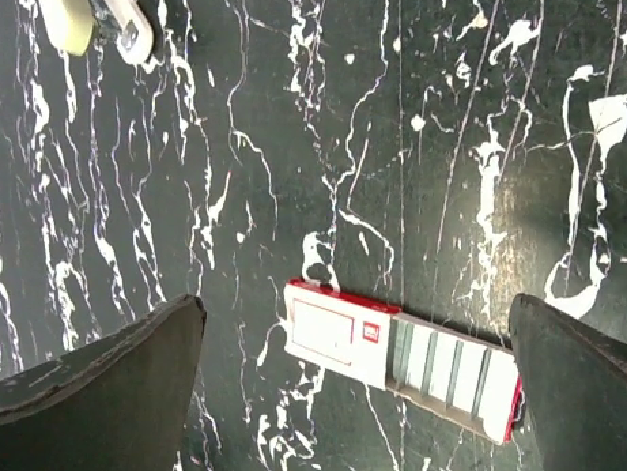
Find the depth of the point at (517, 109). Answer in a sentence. It's 205 mm away.
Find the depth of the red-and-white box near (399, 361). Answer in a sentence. It's 250 mm away.
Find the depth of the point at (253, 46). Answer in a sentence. It's 295 mm away.
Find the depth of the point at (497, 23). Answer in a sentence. It's 206 mm away.
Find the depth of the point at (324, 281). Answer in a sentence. It's 286 mm away.
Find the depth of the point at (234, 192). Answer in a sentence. It's 322 mm away.
